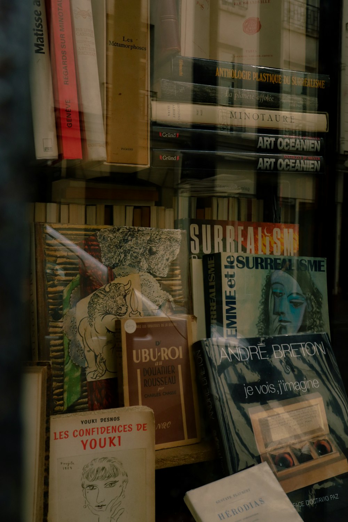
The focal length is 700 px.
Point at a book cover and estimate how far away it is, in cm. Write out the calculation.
Position in the image: (101, 298)
Endpoints: (54, 411), (137, 228)
Size in pixels = sqrt((137 - 54)^2 + (411 - 228)^2) = 201 px
Real size ≈ 31.5 cm
Depth = focal length * real size / size in pixels = 700 * 31.5 / 201 = 109.7 cm
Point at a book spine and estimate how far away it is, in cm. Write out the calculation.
Position in the image: (237, 117)
Endpoints: (151, 110), (326, 123)
Size in pixels = sqrt((326 - 151)^2 + (123 - 110)^2) = 175 px
Real size ≈ 31.0 cm
Depth = focal length * real size / size in pixels = 700 * 31.0 / 175 = 124.0 cm
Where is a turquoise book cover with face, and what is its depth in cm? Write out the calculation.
Position in the image: (264, 295)
Endpoints: (205, 293), (327, 296)
Size in pixels = sqrt((327 - 205)^2 + (296 - 293)^2) = 122 px
Real size ≈ 21.1 cm
Depth = focal length * real size / size in pixels = 700 * 21.1 / 122 = 121.1 cm
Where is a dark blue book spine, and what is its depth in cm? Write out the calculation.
Position in the image: (232, 140)
Endpoints: (151, 135), (323, 146)
Size in pixels = sqrt((323 - 151)^2 + (146 - 135)^2) = 172 px
Real size ≈ 30.3 cm
Depth = focal length * real size / size in pixels = 700 * 30.3 / 172 = 123.3 cm
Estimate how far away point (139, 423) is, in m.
1.025
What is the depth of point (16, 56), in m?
0.614
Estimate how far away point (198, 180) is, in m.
1.241
